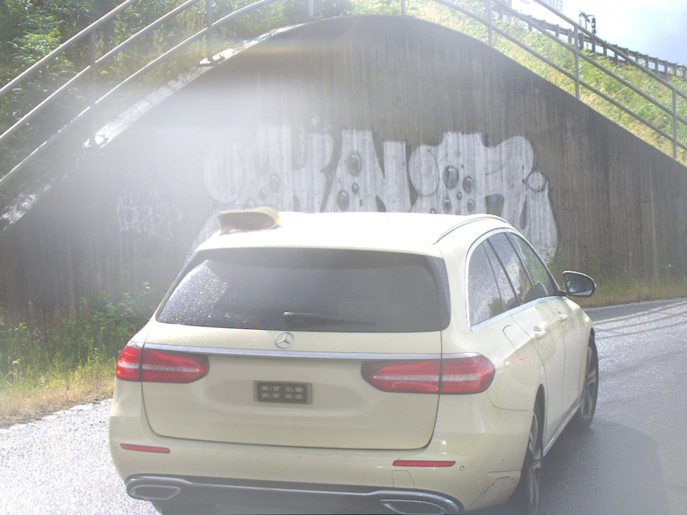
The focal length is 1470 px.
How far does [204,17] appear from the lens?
18.3 m

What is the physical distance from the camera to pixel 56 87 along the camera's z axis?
15.2m

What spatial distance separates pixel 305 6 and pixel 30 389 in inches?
338

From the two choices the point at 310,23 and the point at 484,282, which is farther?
the point at 310,23

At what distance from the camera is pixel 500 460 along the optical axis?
19.2 feet

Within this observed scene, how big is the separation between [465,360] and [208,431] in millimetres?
1089

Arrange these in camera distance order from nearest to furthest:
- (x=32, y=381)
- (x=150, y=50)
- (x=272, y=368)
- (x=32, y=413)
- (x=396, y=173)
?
(x=272, y=368)
(x=32, y=413)
(x=32, y=381)
(x=150, y=50)
(x=396, y=173)

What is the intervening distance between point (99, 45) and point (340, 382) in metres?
12.6

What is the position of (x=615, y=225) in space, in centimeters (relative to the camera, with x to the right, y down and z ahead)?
(401, -48, 2172)

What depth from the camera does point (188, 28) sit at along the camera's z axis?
17.9 metres

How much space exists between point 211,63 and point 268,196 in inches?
66.8

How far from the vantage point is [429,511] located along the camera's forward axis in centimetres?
568

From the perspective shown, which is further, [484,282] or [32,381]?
[32,381]

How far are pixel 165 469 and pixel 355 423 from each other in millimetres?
819

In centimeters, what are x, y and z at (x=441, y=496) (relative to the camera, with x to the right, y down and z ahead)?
(38, 92, 571)

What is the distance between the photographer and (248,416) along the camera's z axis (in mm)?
5930

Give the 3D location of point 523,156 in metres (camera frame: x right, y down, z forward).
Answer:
(2.50, -1.39, 20.47)

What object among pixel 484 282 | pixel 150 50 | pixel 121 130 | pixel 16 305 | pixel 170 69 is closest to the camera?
pixel 484 282

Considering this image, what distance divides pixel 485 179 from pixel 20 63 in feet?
21.5

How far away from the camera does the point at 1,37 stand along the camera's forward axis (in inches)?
666

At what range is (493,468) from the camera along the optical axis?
5.79m

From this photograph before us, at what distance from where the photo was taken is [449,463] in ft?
18.9

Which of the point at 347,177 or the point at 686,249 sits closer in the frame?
the point at 347,177
